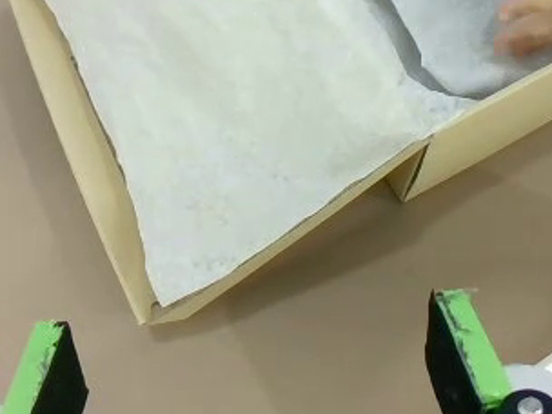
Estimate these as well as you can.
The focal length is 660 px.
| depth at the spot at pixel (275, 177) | 41.9 centimetres |
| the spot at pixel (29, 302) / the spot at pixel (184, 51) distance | 21.7 centimetres |
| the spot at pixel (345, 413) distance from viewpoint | 42.9 centimetres |
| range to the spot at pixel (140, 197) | 47.9 centimetres |
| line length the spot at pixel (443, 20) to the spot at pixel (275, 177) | 16.8 centimetres |
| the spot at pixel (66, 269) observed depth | 46.8 centimetres |
